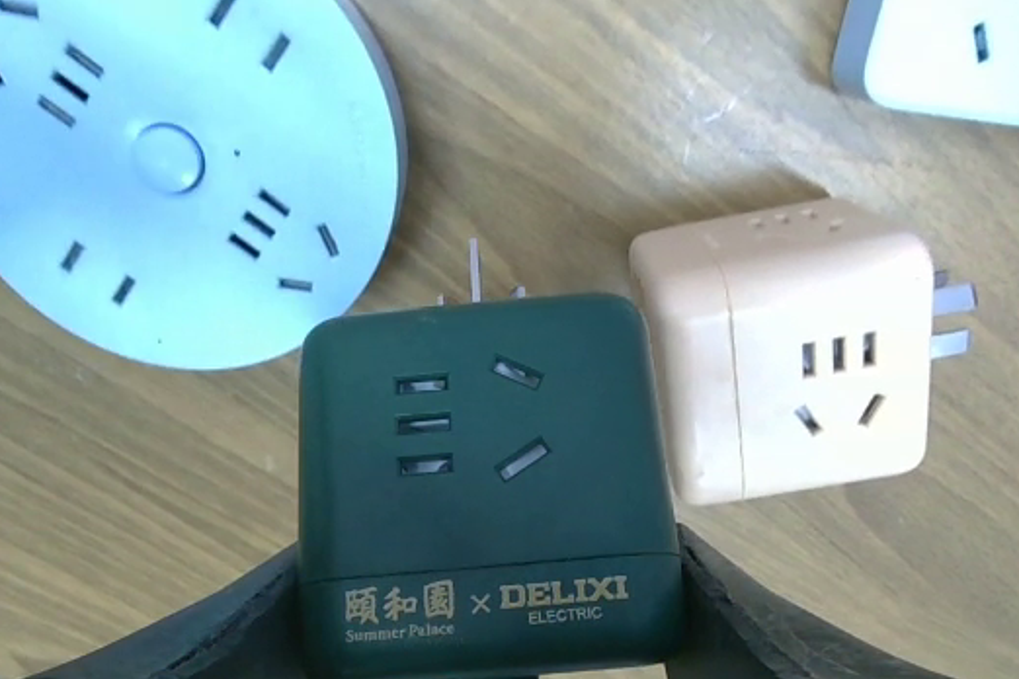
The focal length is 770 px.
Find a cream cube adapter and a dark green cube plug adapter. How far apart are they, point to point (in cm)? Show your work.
Cream cube adapter: pixel (795, 348), depth ≈ 16.1 cm
Dark green cube plug adapter: pixel (489, 533), depth ≈ 11.3 cm
Difference across the image ≈ 7.0 cm
Depth difference = 16.1 - 11.3 = 4.8 cm
Straight-line distance = sqrt(difference across the image^2 + depth difference^2) = sqrt(7.0^2 + 4.8^2) = 8.5 cm
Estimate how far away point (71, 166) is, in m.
0.167
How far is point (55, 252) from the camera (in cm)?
17.5
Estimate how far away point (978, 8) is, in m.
0.158
